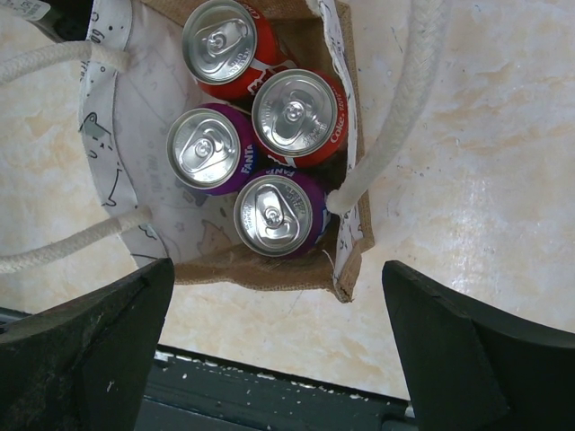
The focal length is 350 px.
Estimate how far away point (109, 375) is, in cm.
9.4
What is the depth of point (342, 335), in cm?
34.8
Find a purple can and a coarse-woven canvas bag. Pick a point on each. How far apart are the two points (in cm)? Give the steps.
Purple can: pixel (212, 156), depth ~ 23.8 cm
Coarse-woven canvas bag: pixel (130, 107), depth ~ 25.8 cm
Gap in the image plane ~ 7.7 cm
Depth gap = 25.8 - 23.8 = 2.0 cm
Straight-line distance = sqrt(gap in the image plane**2 + depth gap**2) = sqrt(7.7**2 + 2.0**2) = 8.0 cm
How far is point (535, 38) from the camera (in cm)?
27.9
